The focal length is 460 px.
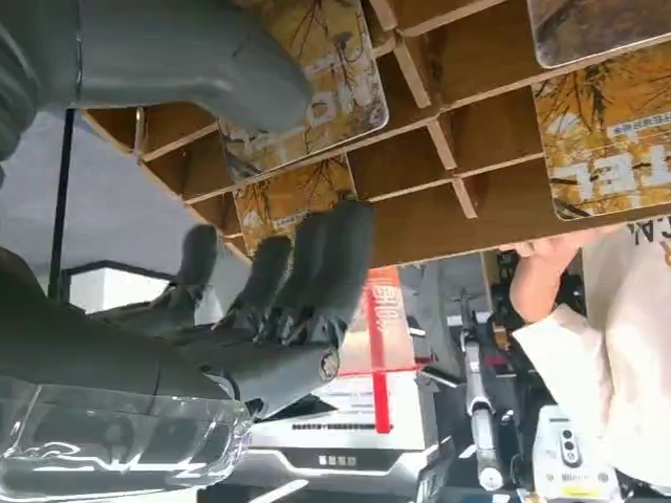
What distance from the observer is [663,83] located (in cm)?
15.5

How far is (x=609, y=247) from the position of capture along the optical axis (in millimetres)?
832

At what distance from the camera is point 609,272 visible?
2.717ft

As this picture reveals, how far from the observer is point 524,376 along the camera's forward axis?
1.921 meters

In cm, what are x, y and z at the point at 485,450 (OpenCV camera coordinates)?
(60.9, 81.0, 187.7)

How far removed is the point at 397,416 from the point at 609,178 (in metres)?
6.186

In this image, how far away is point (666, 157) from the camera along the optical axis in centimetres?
15.6

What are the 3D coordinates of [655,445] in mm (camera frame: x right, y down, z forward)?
(517, 316, 763)

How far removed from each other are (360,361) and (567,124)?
0.974ft

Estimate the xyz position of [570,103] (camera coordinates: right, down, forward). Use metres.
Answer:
(0.084, -0.053, 0.168)

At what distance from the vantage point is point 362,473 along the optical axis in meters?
5.834

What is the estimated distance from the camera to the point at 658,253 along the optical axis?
30.53 inches

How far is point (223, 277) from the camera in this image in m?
1.379

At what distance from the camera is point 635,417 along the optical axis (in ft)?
2.545

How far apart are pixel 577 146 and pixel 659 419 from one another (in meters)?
0.791
